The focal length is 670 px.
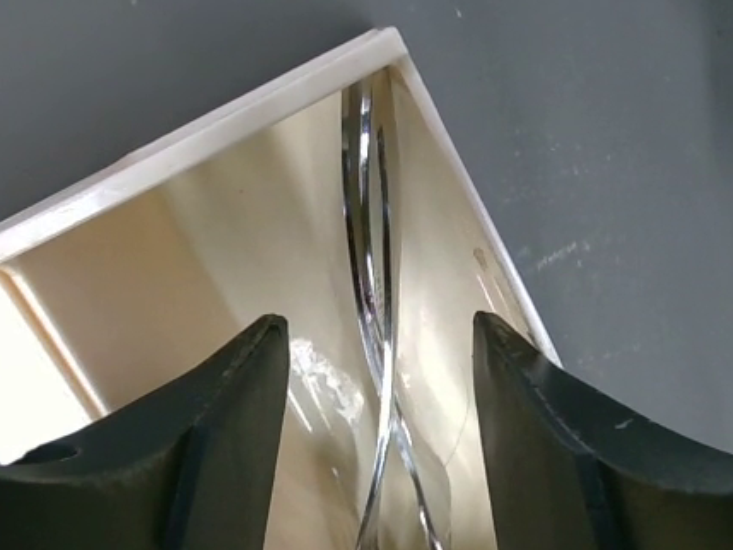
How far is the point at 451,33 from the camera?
167 millimetres

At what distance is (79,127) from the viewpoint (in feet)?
0.557

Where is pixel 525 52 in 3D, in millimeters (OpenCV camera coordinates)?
(41, -58, 170)

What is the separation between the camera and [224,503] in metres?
0.094

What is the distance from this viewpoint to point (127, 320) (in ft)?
0.582

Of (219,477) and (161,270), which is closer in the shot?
(219,477)

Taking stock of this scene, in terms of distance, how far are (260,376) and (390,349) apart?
74 mm

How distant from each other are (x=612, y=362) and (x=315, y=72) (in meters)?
0.122

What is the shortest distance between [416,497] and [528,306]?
0.222 feet

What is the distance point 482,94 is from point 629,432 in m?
0.112

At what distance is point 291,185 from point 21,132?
0.071m

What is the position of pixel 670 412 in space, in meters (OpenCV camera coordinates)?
(0.095, 0.043, 0.209)

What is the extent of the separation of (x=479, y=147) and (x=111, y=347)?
0.112 m

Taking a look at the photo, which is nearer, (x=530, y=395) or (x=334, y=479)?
(x=530, y=395)

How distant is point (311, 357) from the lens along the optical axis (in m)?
0.189

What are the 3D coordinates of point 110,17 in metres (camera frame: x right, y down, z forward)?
(-0.063, -0.063, 0.161)

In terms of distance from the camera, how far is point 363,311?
185 mm

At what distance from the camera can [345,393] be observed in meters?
0.193

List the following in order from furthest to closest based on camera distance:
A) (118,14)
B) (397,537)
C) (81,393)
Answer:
1. (397,537)
2. (81,393)
3. (118,14)

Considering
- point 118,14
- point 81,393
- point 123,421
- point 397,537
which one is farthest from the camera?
point 397,537

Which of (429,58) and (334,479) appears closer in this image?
(429,58)

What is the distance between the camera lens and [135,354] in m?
0.180

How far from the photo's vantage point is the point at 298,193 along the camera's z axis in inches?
6.75
